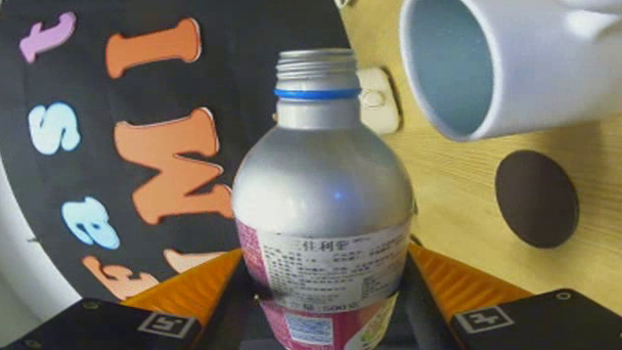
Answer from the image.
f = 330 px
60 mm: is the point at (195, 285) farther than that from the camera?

Yes

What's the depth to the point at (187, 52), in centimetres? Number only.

64.3

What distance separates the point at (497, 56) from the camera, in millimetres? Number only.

66

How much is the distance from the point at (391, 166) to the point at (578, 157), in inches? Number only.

4.5

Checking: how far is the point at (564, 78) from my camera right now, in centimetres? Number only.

6.9

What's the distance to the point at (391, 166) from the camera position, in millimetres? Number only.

108

